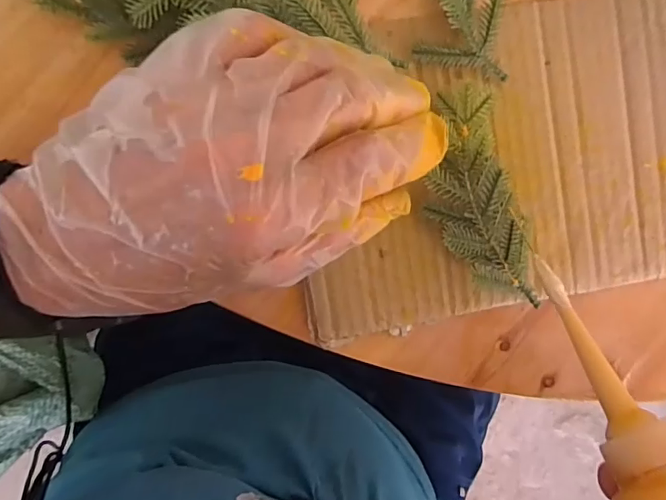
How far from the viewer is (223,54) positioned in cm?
16.3

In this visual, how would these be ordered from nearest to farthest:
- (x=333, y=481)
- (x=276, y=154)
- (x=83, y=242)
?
(x=276, y=154)
(x=83, y=242)
(x=333, y=481)

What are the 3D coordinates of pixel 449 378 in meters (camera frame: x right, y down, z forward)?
(0.069, 0.075, 0.295)

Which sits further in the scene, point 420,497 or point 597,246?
point 420,497

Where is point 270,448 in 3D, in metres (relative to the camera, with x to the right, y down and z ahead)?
(-0.042, 0.141, 0.372)

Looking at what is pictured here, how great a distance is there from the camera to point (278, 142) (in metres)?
0.154

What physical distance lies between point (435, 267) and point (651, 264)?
13.1cm

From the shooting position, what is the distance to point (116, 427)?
0.433 m

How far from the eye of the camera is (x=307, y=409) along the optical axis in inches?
16.15

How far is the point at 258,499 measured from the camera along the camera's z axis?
0.297m

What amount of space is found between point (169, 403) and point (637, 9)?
1.437 feet

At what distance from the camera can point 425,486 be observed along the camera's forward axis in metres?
0.462

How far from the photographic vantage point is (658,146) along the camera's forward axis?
0.276m

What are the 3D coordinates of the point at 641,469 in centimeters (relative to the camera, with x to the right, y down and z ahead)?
(11.2, 8.0, 17.5)

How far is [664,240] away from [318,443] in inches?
10.92

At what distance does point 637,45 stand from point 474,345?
197mm

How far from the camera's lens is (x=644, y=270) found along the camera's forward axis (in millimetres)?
286

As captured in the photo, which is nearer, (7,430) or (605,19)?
(605,19)

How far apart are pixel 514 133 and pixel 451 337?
123 millimetres

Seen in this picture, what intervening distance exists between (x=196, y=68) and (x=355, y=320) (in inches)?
6.53

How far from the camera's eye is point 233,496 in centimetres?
28.8

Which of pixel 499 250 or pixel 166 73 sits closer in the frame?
pixel 166 73

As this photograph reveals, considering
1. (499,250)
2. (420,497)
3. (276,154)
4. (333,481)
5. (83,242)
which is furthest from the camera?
(420,497)
